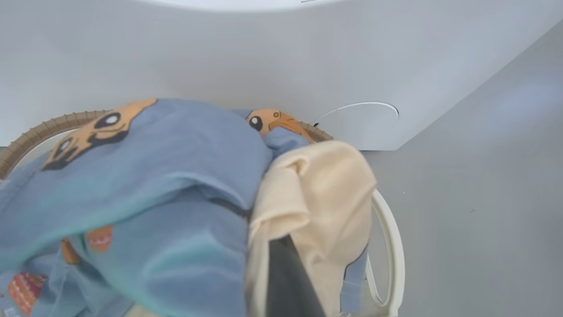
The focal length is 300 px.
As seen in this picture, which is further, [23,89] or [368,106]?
[368,106]

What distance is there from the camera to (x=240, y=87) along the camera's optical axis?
23.6 cm

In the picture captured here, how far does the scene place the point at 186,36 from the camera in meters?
0.177

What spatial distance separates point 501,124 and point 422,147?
0.635 ft

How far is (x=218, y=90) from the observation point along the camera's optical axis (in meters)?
0.235

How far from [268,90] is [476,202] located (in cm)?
37.0

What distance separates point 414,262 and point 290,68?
0.951ft

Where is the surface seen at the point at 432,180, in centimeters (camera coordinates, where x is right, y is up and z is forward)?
(21.1, -3.0, 43.9)

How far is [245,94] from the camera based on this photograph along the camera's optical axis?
0.247 meters

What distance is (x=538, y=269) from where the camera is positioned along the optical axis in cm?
42.7

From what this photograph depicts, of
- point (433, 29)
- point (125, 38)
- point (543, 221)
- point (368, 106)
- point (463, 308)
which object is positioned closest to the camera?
point (125, 38)

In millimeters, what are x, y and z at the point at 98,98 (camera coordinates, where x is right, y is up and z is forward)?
(-140, 46, 214)

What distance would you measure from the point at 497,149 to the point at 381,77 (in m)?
0.369

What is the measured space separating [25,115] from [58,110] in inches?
1.17

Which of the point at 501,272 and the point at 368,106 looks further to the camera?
the point at 501,272

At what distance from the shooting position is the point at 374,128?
353 mm

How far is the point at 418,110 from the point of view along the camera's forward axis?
1.072ft

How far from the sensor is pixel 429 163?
1.478 feet

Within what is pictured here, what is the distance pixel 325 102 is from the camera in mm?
282

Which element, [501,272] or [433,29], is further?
[501,272]

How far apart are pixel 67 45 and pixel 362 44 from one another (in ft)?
0.635

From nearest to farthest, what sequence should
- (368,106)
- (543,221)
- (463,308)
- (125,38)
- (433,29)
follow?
(125,38) → (433,29) → (368,106) → (463,308) → (543,221)

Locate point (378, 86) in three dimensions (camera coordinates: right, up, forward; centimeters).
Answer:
(8.6, 6.4, 27.0)
